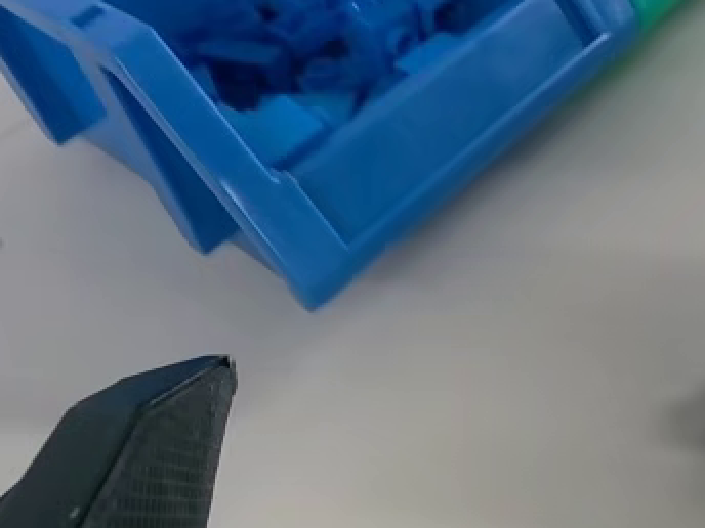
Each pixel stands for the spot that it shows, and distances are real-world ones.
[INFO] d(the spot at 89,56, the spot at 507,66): 3.9 in
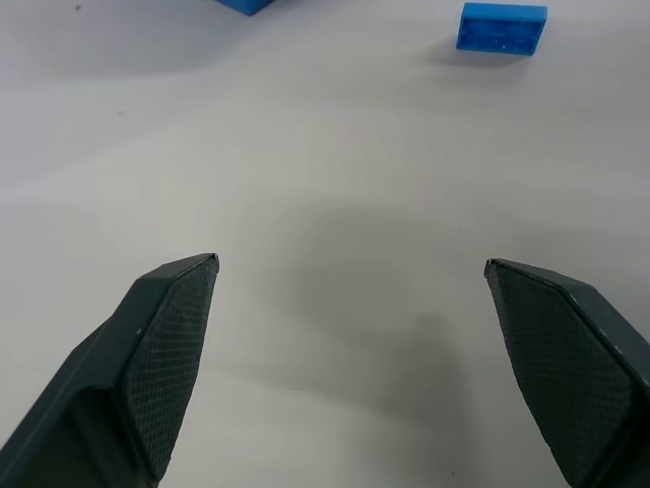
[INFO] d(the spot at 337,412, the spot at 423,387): 0.9 in
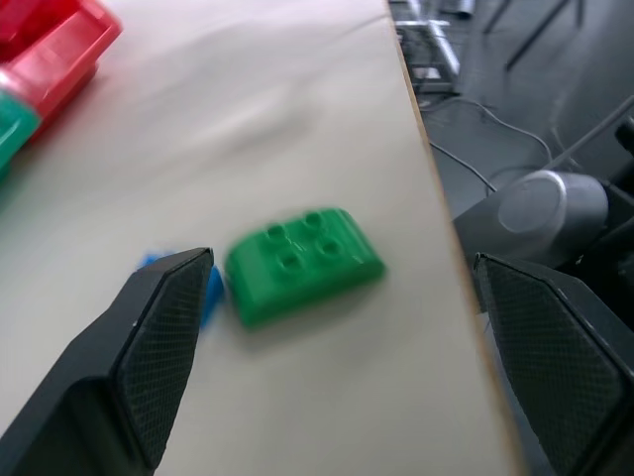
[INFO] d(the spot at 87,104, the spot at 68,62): 1.2 in
